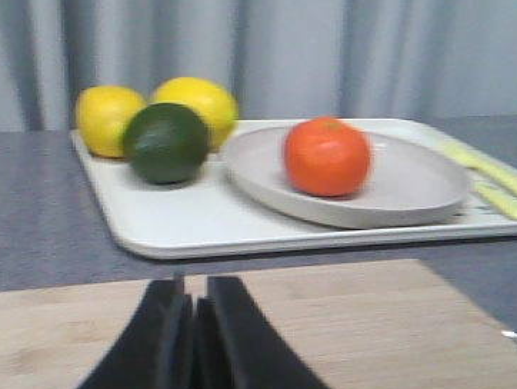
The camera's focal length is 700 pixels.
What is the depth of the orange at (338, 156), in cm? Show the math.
Physical size: about 6.6 cm
Edge pixels: (284, 156), (370, 156)
Size in the image = 370 - 284 = 86 px
Depth = focal length * physical size / size in the image = 700 * 6.6 / 86 = 53.7 cm
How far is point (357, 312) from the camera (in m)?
0.384
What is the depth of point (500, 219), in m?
0.553
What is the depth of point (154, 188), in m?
0.571
